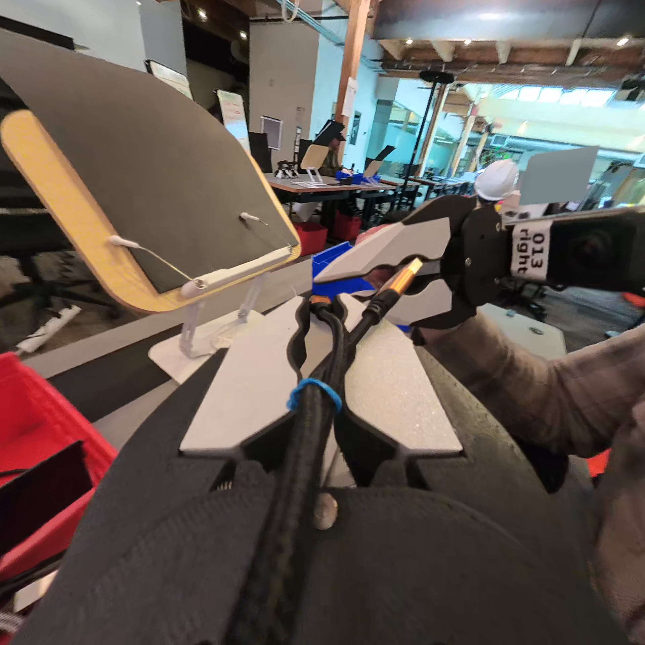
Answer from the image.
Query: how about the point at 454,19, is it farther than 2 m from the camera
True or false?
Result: true
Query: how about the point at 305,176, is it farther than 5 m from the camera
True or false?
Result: false
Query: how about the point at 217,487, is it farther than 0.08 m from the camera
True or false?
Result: false
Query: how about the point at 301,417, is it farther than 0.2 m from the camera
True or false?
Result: false
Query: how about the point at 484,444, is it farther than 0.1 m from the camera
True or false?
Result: false
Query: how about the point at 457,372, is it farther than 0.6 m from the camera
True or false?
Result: false
